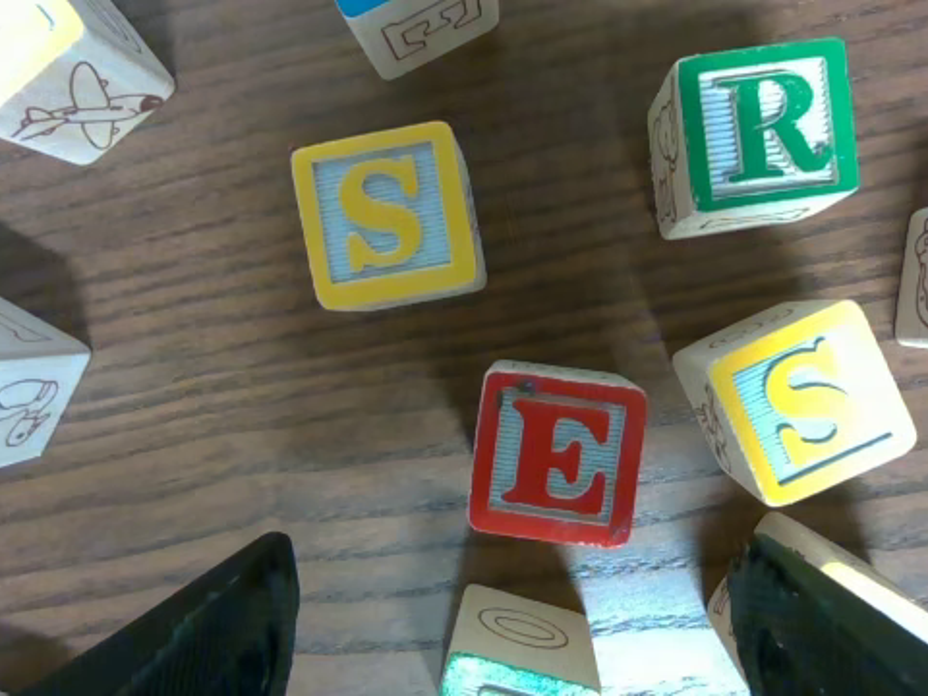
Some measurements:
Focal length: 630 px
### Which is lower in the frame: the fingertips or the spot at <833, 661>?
the spot at <833, 661>

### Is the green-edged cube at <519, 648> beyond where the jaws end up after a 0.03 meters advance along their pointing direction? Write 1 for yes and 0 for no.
0

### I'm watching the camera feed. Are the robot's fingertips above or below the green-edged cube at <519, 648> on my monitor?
above

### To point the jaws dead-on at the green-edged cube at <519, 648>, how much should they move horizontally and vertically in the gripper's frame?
0.003 meters right and 0.035 meters down

